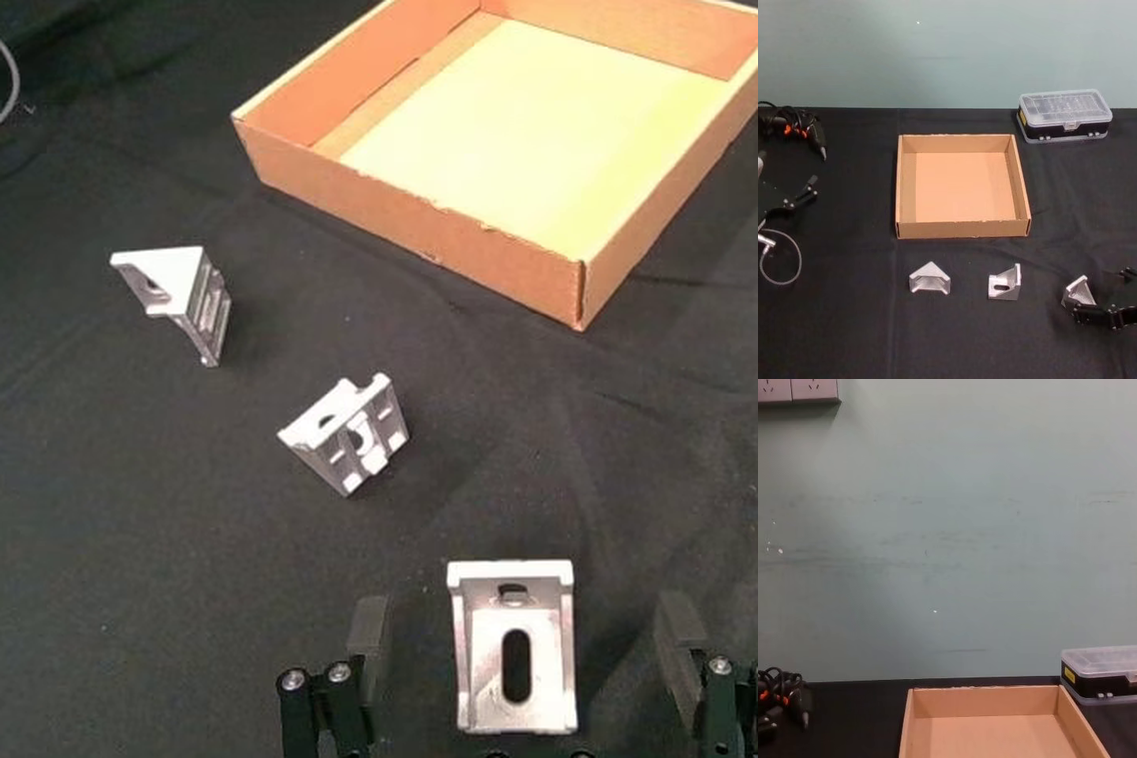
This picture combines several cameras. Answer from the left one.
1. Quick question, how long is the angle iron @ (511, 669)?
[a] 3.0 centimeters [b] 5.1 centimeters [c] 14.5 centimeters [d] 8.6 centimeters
[b]
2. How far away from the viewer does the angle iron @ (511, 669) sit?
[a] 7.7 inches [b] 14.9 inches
[a]
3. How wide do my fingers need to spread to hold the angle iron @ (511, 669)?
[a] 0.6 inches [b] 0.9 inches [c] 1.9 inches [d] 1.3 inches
[d]
